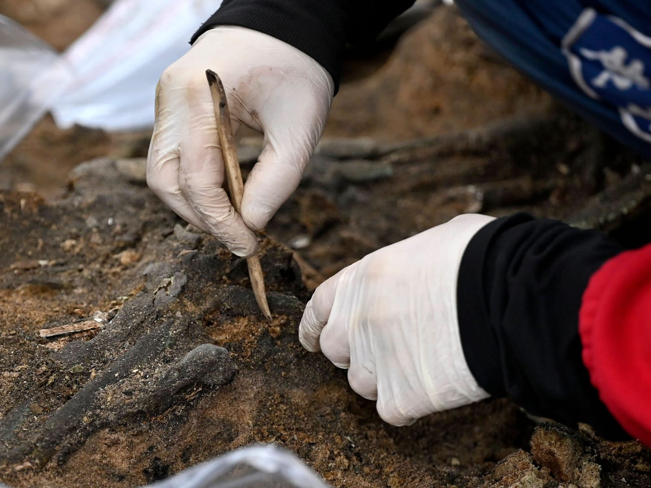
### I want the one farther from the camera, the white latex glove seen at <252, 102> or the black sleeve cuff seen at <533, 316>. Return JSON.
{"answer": "white latex glove"}

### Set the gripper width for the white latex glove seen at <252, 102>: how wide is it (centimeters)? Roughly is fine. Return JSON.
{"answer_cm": 11}

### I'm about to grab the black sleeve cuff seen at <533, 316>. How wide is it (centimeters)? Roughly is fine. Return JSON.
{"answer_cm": 9}

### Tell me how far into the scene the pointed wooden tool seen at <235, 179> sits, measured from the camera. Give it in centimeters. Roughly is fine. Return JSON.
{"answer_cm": 45}

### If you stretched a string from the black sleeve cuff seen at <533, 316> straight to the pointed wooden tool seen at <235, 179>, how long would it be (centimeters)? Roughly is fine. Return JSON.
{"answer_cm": 17}

